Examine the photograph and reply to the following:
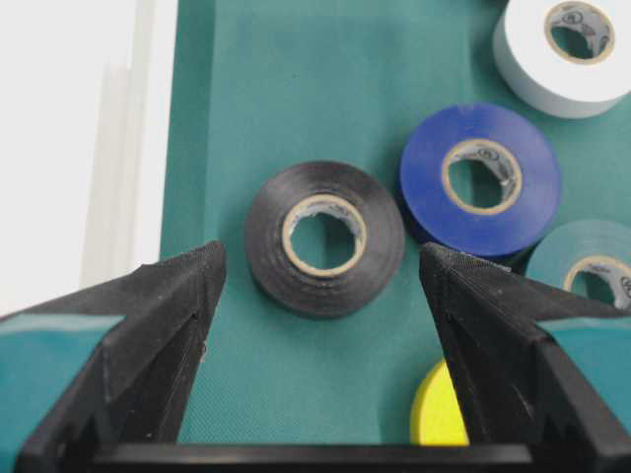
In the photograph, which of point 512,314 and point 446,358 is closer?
point 512,314

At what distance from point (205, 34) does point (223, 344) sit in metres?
0.158

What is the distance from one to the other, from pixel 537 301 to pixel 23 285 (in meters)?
0.231

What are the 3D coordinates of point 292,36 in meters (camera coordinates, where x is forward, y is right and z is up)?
(0.324, -0.007, 0.101)

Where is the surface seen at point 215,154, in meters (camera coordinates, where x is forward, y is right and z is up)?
(0.301, -0.043, 0.038)

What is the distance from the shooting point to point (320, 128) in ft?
1.014

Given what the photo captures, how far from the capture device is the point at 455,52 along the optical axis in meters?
0.327

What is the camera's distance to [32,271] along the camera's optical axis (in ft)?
0.901

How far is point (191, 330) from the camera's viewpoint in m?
0.143

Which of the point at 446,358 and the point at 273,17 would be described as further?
the point at 273,17

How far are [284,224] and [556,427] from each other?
0.648ft

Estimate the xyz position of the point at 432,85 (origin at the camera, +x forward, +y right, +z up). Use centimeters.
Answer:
(32.0, 6.5, 7.5)

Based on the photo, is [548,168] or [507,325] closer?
[507,325]

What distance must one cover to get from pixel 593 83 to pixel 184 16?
0.677 feet

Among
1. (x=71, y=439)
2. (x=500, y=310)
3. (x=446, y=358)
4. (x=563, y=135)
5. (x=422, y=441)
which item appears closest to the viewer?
(x=71, y=439)

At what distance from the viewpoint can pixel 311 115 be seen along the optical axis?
311 millimetres

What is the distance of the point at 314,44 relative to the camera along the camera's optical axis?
12.73 inches

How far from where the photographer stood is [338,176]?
0.283 m

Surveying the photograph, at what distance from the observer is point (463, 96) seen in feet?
1.048

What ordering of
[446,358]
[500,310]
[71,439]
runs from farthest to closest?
[446,358] → [500,310] → [71,439]

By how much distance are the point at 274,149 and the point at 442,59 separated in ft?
0.332

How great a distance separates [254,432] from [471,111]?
17.7 centimetres

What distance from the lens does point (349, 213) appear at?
281 mm
